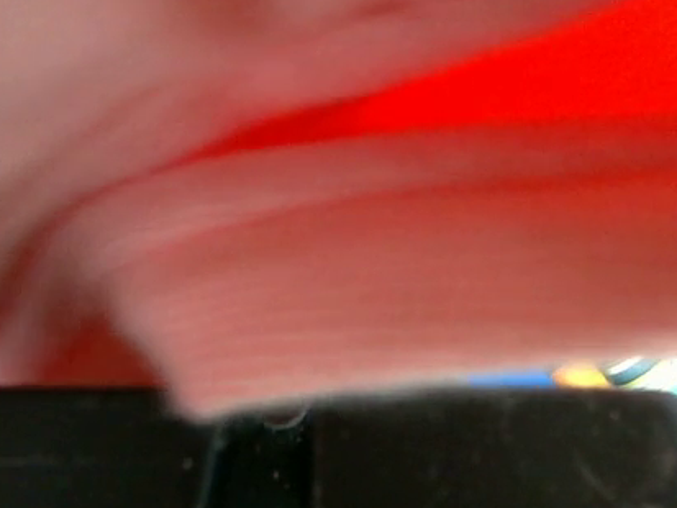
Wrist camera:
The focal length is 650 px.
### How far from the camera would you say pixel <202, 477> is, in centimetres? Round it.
It's 4 centimetres away.

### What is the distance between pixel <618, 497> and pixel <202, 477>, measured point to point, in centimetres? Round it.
Looks like 2 centimetres.

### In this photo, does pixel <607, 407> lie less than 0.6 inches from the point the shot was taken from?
No

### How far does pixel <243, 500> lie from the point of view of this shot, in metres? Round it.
Its depth is about 0.04 metres.

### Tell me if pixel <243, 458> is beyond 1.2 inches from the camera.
Yes

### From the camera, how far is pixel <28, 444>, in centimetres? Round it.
That's 3 centimetres.

